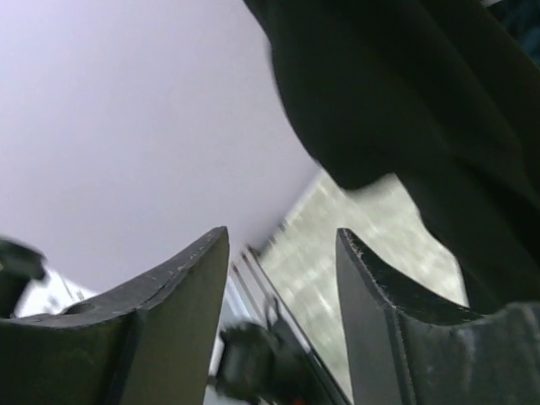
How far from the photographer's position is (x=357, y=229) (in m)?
0.584

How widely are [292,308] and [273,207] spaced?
22.1cm

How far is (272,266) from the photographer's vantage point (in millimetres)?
698

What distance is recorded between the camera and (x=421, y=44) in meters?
0.142

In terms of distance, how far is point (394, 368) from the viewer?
0.202 feet

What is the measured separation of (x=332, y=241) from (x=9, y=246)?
1.343 feet

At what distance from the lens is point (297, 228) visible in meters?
0.695

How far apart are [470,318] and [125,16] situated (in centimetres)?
61.7

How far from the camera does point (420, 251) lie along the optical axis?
0.483 metres

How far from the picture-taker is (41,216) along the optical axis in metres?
0.632

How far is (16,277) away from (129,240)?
1.023ft

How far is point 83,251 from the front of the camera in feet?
2.225

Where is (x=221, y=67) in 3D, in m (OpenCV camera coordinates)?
(-0.077, -0.215, 0.631)

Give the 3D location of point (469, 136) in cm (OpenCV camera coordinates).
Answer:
(7.9, -2.6, 15.2)

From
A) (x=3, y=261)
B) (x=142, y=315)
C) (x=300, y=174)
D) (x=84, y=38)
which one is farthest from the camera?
(x=300, y=174)

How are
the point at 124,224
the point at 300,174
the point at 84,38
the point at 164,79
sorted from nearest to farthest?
1. the point at 84,38
2. the point at 164,79
3. the point at 124,224
4. the point at 300,174

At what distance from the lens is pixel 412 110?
149 mm

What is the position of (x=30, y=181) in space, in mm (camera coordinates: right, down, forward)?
(-353, -31, 606)

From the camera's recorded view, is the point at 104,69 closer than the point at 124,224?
Yes

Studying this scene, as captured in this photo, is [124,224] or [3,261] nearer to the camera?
[3,261]

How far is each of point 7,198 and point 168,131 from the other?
0.829ft

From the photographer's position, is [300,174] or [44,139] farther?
[300,174]

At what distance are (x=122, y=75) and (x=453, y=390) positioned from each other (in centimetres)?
62.8
